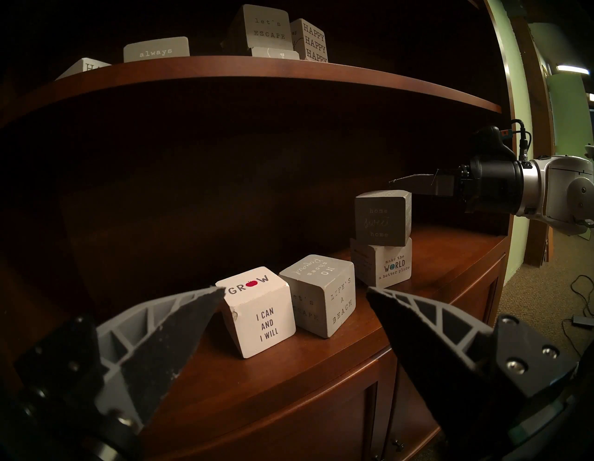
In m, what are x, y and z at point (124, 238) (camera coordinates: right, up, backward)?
(-0.309, -0.016, -0.375)

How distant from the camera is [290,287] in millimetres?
291

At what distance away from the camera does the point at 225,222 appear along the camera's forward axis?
1.495 ft

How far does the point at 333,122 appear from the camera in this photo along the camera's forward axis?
44.3 centimetres

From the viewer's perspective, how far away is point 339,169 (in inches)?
21.94

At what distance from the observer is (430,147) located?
23.13 inches

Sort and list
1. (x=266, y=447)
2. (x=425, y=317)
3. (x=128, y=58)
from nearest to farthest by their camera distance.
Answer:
(x=425, y=317) → (x=128, y=58) → (x=266, y=447)

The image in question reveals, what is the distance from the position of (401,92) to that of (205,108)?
0.773 feet

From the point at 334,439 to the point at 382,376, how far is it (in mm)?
125

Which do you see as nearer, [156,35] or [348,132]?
[156,35]

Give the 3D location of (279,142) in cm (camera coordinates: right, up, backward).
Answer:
(-3.2, 18.5, -47.4)

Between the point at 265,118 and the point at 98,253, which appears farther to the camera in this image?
the point at 98,253

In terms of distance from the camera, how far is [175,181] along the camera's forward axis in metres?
0.398

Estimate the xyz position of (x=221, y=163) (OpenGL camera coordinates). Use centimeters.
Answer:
(-14.3, 12.8, -43.0)

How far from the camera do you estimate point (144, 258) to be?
39.6cm

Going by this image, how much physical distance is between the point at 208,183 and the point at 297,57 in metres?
0.265

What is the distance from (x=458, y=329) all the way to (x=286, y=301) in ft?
0.744

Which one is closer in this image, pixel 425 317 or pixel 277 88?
pixel 425 317

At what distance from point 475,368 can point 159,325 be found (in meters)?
0.093

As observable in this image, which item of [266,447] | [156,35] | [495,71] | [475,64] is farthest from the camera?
[475,64]

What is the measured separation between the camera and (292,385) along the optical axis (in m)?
0.225

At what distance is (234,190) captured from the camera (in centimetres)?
45.1

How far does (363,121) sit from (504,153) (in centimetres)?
29.9
